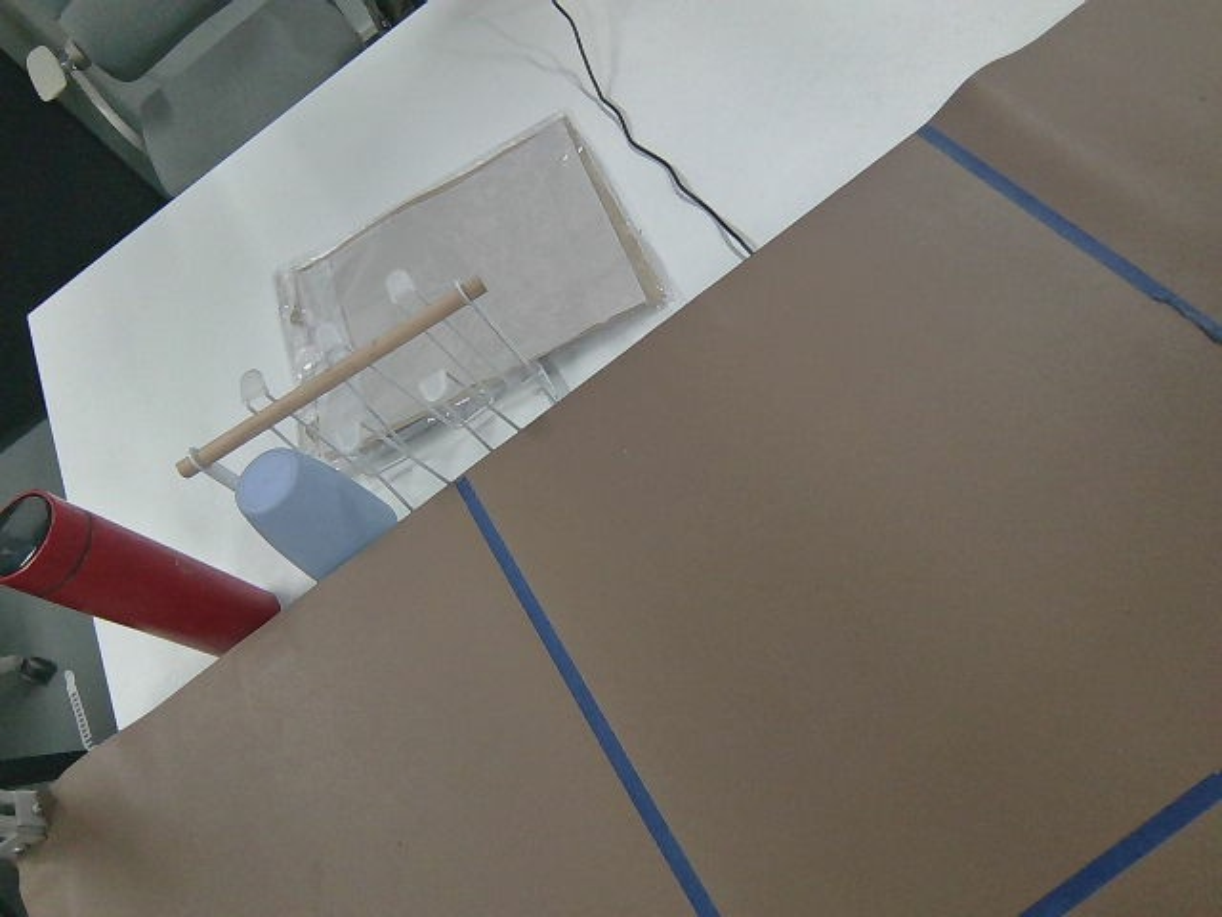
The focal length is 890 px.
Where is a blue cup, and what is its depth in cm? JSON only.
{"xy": [316, 505], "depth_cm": 60.8}
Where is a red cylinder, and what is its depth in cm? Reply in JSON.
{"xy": [134, 595], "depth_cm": 60.3}
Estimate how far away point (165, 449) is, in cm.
88.1
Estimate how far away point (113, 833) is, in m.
0.596
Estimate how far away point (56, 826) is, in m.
0.614
